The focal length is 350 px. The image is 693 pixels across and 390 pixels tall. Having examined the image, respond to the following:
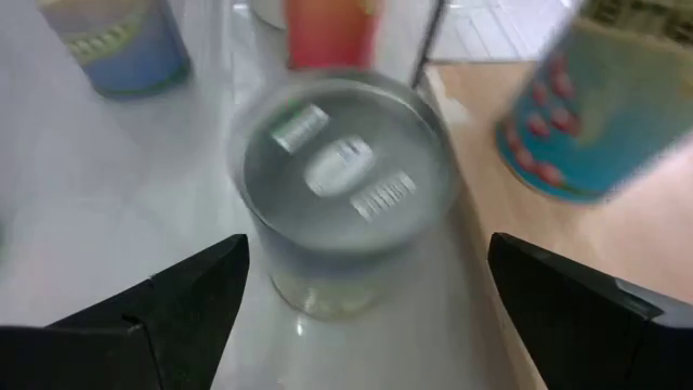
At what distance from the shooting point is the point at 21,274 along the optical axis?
0.568 feet

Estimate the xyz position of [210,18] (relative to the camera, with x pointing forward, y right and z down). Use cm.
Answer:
(28.5, -10.8, -14.3)

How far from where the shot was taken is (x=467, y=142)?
0.179 metres

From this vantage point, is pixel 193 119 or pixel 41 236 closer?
pixel 41 236

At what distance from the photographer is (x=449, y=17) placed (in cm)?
31.1

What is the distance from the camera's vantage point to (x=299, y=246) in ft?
0.331

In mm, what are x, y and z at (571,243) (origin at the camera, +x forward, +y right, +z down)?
(155, 101, 21)

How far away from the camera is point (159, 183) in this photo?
0.674ft

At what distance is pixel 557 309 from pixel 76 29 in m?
0.246

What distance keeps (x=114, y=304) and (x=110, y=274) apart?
0.448 ft

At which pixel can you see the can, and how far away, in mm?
[345,185], 109 mm

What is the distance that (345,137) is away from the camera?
11.8 cm

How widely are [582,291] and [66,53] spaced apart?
1.089 ft

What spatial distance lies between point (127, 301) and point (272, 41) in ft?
0.832

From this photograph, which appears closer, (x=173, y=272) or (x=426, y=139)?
(x=173, y=272)

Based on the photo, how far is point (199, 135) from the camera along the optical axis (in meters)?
0.225

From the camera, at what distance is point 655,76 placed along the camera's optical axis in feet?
0.351

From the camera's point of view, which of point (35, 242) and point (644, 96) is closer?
point (644, 96)
